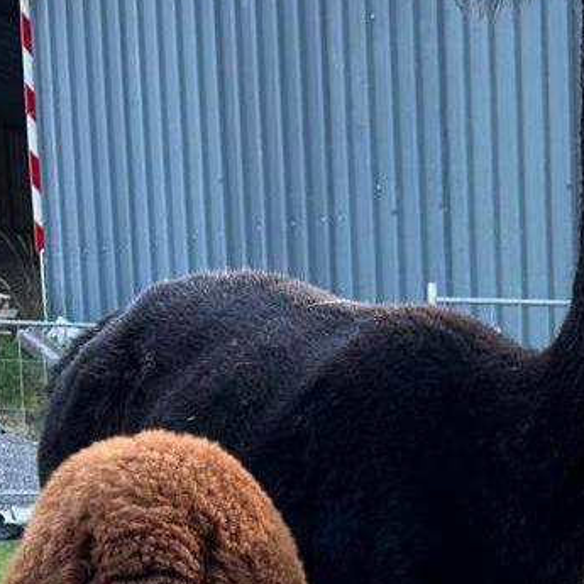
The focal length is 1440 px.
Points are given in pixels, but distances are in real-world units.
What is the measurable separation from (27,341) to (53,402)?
886cm

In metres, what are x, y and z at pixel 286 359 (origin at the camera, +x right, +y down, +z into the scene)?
(-0.01, 0.15, 3.09)

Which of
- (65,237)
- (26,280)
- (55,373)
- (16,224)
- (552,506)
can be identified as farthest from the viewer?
(16,224)

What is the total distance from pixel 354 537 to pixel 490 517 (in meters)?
0.26

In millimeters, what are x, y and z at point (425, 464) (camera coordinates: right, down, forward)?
(252, 325, 2690)

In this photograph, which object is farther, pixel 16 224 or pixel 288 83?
pixel 16 224

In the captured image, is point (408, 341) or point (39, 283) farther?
point (39, 283)

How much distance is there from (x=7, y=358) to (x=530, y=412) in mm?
10886

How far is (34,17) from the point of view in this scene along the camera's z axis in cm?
1340

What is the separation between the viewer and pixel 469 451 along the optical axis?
2.70m

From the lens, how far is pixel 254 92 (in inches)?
477

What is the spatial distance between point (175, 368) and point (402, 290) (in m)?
8.00

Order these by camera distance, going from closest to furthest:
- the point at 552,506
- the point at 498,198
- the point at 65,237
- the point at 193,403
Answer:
the point at 552,506 < the point at 193,403 < the point at 498,198 < the point at 65,237

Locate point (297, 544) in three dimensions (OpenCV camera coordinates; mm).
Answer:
(10, 490, 2773)

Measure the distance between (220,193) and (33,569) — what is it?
33.5 feet

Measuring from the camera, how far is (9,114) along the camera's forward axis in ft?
89.4

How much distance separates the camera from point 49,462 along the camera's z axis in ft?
12.1

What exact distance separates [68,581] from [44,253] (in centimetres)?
1143

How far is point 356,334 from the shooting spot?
2971 millimetres

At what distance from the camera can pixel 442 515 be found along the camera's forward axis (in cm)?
265

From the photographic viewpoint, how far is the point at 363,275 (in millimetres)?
11492

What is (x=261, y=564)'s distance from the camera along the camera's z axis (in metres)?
2.20

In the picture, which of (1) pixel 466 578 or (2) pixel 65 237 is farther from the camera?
(2) pixel 65 237
